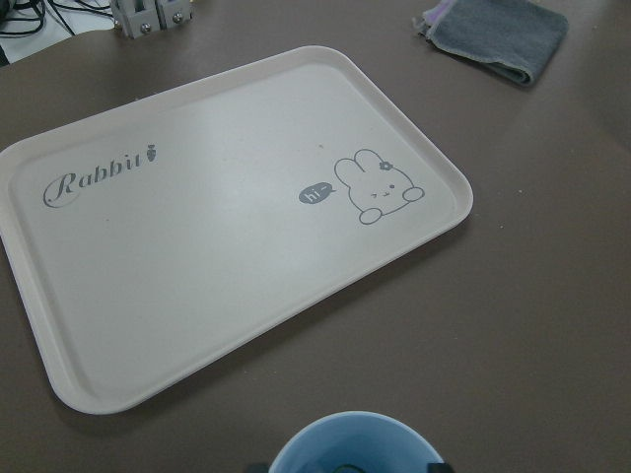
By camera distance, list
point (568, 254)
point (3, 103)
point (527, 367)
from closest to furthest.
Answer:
point (527, 367), point (568, 254), point (3, 103)

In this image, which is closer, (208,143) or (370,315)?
(370,315)

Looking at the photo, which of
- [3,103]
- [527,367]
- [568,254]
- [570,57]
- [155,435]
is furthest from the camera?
[570,57]

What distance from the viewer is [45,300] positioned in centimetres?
32.7

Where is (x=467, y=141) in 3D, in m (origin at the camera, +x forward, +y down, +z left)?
(0.431, -0.092, -0.142)

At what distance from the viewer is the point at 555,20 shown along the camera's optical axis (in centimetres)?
54.6

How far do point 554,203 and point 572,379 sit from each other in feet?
0.506

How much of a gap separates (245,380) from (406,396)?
106 millimetres

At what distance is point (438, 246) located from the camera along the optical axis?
1.199 ft

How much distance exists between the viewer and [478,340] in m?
0.324

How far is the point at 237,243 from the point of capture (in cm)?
35.7

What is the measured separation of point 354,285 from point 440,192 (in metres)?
0.120

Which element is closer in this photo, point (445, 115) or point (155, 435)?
point (155, 435)

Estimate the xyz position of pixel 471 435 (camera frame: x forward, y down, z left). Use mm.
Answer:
(290, 124, -99)

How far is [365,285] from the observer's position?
0.344 metres

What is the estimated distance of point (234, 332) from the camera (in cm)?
31.9

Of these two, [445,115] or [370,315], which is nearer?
[370,315]

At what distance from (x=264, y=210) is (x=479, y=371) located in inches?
7.94

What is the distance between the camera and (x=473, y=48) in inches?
19.97

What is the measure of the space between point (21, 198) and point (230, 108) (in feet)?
0.639

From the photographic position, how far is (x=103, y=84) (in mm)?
443

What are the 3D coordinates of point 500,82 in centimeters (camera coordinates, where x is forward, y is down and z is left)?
(48.0, -16.4, -19.3)

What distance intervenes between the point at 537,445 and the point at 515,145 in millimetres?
265
